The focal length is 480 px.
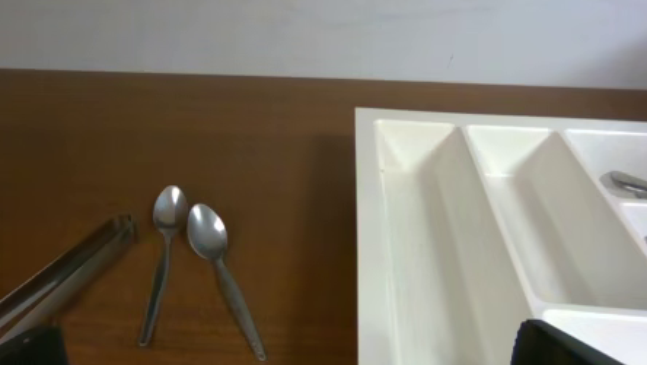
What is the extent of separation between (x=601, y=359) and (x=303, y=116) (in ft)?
1.554

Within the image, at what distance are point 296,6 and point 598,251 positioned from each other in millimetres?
420

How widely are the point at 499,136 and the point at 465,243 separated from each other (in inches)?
4.82

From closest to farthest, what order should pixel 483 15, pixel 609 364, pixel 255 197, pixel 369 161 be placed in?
pixel 609 364, pixel 369 161, pixel 255 197, pixel 483 15

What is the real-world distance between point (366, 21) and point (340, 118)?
14.3cm

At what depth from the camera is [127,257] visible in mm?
341

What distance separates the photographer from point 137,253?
34.6 cm

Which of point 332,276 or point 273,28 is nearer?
point 332,276

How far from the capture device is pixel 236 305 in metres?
0.310

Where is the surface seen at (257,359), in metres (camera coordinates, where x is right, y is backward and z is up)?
(-0.040, -0.278, -0.105)

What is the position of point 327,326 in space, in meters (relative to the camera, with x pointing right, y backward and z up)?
(0.002, -0.300, -0.091)

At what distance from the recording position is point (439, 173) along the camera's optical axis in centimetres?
43.8

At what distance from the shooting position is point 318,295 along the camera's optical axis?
321 millimetres

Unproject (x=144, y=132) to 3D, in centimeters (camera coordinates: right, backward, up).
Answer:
(-19.1, -49.4, 5.4)

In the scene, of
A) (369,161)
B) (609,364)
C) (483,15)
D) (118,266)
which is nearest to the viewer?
(609,364)

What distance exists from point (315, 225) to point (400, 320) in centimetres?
10.4

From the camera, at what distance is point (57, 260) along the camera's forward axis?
0.334 metres

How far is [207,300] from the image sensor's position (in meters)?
0.313

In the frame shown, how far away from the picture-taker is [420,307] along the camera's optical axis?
32.2cm

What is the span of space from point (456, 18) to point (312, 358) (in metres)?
0.457

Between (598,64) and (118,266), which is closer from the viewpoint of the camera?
(118,266)

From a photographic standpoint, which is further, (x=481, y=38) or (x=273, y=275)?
(x=481, y=38)

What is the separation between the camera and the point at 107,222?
37.0 centimetres
